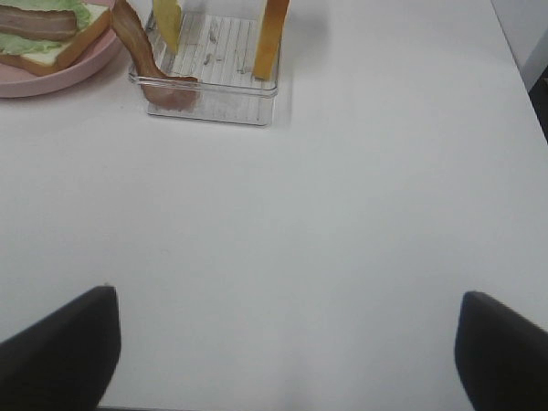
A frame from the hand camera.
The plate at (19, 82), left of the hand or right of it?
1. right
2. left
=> 2
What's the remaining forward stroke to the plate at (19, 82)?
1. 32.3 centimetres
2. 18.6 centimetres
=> 1
